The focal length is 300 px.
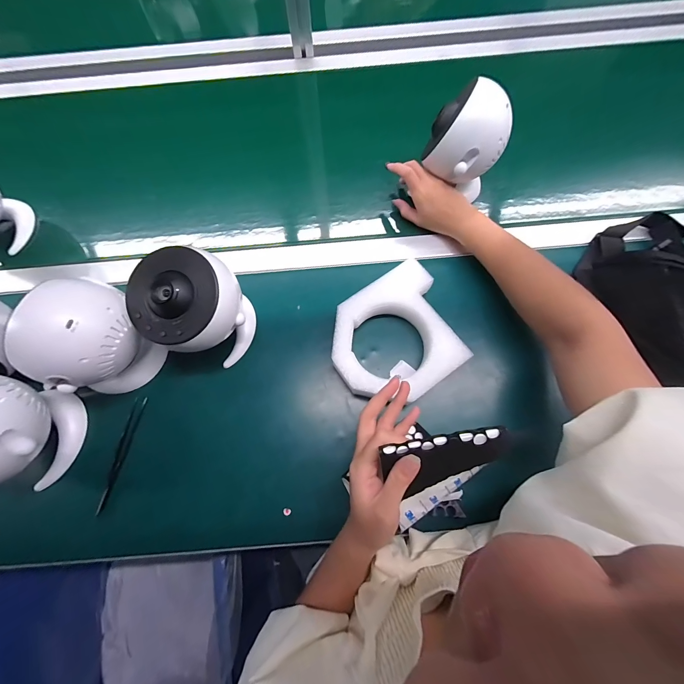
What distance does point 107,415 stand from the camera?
1.221ft

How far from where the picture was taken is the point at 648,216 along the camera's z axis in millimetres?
431

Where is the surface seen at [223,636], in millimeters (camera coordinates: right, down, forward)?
(-176, 436, 439)

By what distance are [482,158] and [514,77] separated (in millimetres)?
1596

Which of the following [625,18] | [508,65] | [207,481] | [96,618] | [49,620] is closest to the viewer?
[207,481]

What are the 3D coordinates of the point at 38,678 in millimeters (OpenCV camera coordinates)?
(-529, 585, 515)

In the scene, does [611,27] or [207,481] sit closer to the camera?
[207,481]

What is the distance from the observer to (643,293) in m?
0.363

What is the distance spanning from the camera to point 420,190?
1.343 feet

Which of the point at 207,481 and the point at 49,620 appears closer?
the point at 207,481

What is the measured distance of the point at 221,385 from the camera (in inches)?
15.40

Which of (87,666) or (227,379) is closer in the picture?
(227,379)

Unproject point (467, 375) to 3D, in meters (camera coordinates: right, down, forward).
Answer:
(0.163, 0.043, 0.384)

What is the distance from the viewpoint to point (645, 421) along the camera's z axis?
0.212 meters

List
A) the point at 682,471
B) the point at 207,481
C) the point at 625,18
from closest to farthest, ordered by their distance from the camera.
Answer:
the point at 682,471 → the point at 207,481 → the point at 625,18

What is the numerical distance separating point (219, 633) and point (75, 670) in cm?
41.1

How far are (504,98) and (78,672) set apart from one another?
120.5 centimetres

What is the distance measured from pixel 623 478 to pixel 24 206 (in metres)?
0.829

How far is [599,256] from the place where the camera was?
0.406 metres

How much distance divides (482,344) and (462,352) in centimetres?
6.3

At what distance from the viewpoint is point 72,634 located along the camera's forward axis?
588mm

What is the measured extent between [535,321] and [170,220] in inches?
60.95

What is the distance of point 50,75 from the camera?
914 mm
